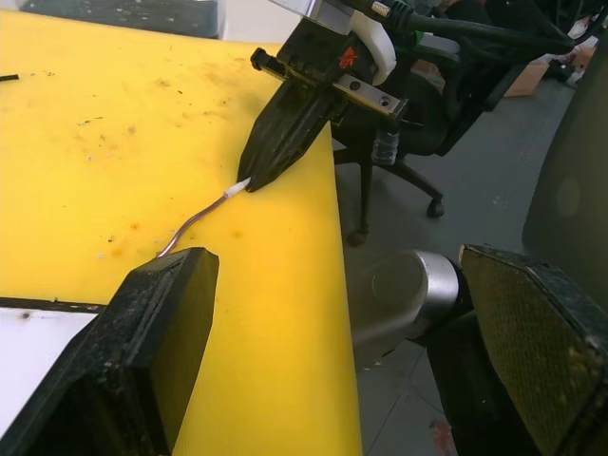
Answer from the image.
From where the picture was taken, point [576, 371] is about 60 mm away.
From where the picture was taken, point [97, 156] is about 237 mm away.
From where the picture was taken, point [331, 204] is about 240 mm away.
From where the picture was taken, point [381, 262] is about 399 mm away.
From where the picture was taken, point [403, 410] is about 868 mm away.
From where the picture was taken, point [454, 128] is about 1009 mm away.
